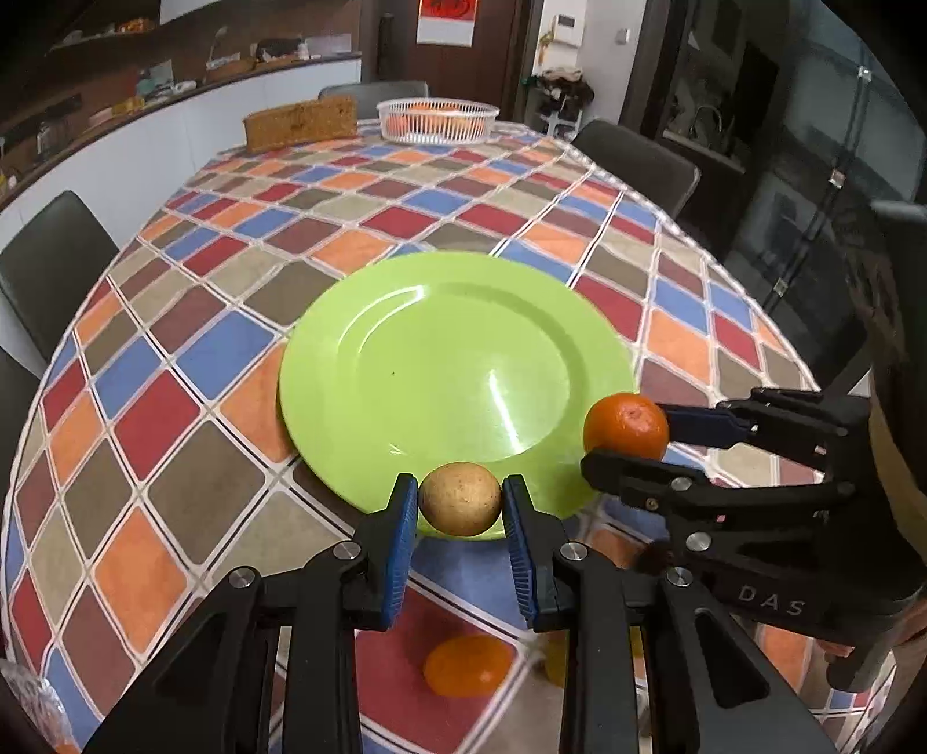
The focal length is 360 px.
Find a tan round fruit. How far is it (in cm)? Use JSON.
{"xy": [458, 498], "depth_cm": 10.5}
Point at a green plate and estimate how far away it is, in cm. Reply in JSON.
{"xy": [423, 362], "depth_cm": 22.0}
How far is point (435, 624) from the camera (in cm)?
13.5
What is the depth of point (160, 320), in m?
0.234
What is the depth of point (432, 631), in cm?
13.3
